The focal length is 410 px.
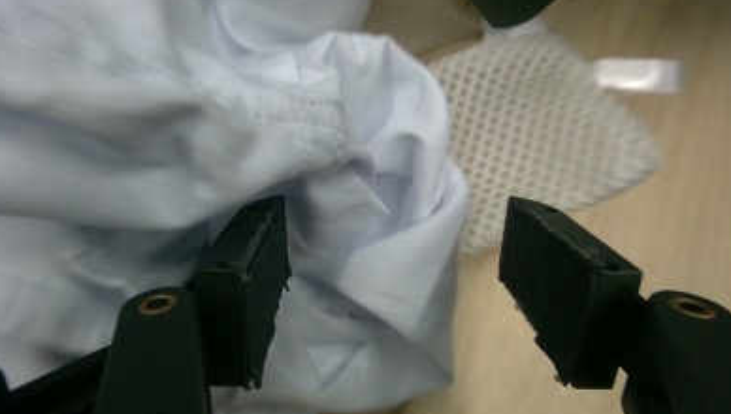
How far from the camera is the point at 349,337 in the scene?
11.1cm

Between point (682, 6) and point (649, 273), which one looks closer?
point (649, 273)

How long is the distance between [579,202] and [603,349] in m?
0.096

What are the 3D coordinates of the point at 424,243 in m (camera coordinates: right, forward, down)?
(0.015, 0.102, 0.009)

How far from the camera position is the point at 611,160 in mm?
158

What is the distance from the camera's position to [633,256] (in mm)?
144

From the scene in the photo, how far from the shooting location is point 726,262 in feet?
0.479

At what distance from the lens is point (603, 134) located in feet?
0.534

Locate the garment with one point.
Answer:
(149,117)

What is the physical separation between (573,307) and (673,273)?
0.103 m

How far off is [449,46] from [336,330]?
0.129 m

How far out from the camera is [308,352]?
0.109m

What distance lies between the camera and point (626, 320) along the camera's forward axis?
65 millimetres

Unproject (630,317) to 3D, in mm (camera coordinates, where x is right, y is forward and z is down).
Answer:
(42, 65, 17)

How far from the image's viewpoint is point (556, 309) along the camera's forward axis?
0.074 metres

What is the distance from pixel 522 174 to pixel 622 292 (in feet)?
0.310

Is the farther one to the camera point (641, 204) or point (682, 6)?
point (682, 6)

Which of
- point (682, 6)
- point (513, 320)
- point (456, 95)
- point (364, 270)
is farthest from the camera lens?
point (682, 6)
